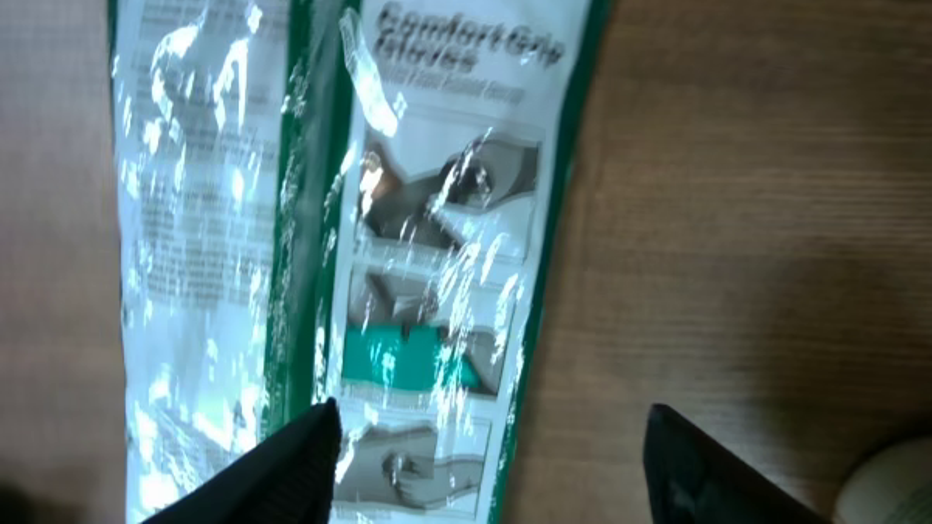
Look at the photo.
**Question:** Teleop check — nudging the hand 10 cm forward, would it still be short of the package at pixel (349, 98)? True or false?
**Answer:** false

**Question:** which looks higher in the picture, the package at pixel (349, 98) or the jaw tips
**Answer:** the package at pixel (349, 98)

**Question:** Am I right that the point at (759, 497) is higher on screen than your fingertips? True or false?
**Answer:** false

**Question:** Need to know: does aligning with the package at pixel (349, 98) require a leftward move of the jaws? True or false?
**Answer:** true

